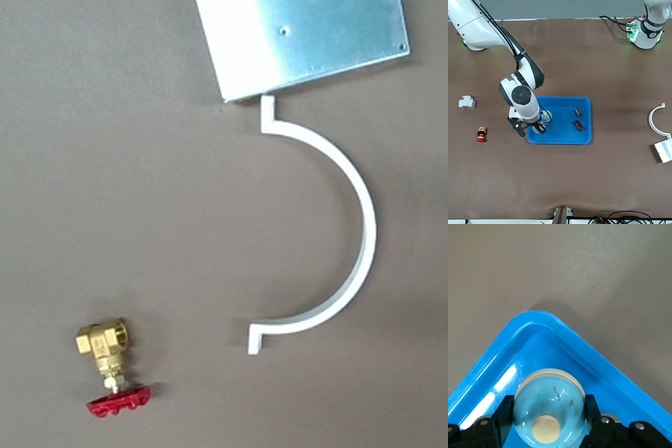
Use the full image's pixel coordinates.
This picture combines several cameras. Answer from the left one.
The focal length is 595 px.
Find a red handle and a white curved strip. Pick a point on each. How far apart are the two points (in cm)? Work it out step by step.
Red handle: pixel (119, 402), depth ≈ 47.7 cm
White curved strip: pixel (368, 238), depth ≈ 44.5 cm
Gap across the image ≈ 23.6 cm
Depth gap = 47.7 - 44.5 = 3.2 cm
Straight-line distance = √(gap across the image² + depth gap²) = √(23.6² + 3.2²) = 23.8 cm
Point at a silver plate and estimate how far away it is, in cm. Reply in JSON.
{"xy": [297, 3], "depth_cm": 38.8}
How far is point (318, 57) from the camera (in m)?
0.396
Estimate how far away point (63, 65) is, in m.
0.439
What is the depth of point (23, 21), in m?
0.431
